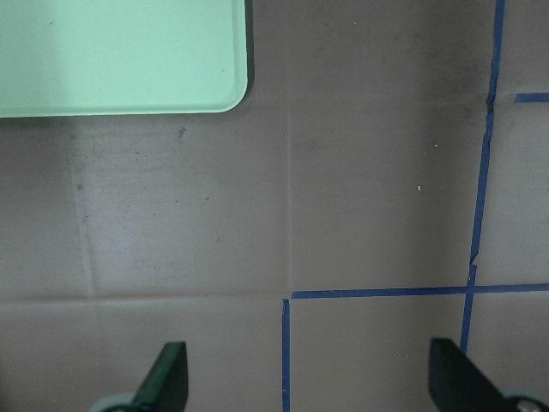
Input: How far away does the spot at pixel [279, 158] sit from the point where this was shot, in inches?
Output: 18.1 inches.
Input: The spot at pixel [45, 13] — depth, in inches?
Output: 16.2 inches.
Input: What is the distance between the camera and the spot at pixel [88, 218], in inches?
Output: 18.7 inches.
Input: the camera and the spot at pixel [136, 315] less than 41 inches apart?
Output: Yes.
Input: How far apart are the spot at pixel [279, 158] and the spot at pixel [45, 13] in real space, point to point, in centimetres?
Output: 28.9 centimetres.
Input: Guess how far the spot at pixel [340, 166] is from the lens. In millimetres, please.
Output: 465 millimetres.
